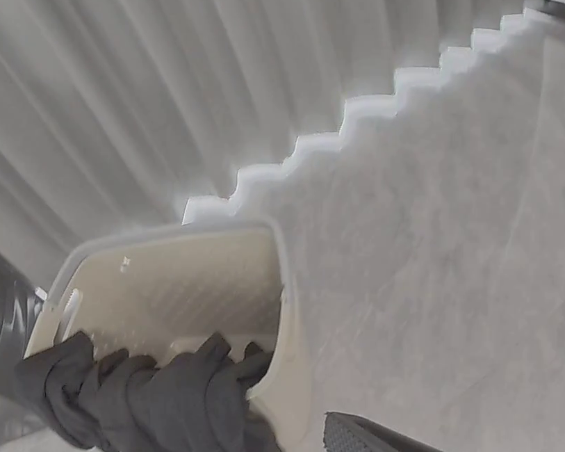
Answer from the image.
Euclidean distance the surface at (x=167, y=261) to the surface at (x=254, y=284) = 15.1 centimetres
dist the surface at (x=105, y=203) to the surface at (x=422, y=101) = 105.4 centimetres
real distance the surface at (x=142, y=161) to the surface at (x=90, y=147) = 14.1 centimetres
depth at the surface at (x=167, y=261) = 58.0 centimetres
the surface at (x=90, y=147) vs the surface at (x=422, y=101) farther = the surface at (x=422, y=101)
